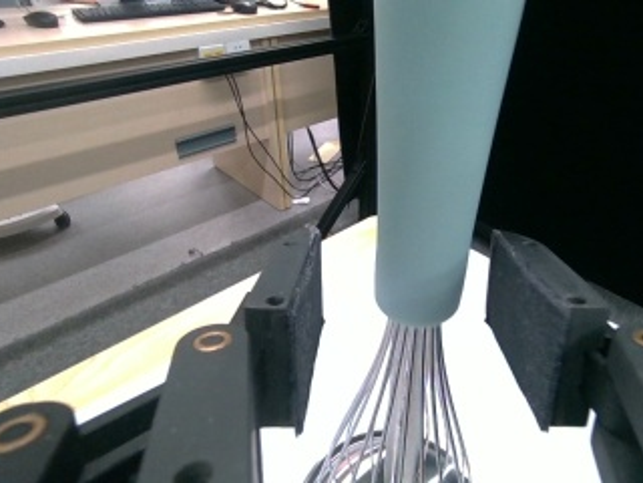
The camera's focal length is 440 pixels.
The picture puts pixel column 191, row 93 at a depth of one hundred thirty-one centimetres.
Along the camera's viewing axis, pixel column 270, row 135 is one hundred fifty-three centimetres out.
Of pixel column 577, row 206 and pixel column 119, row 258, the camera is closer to pixel column 577, row 206.
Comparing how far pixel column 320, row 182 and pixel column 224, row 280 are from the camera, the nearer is pixel column 224, row 280.
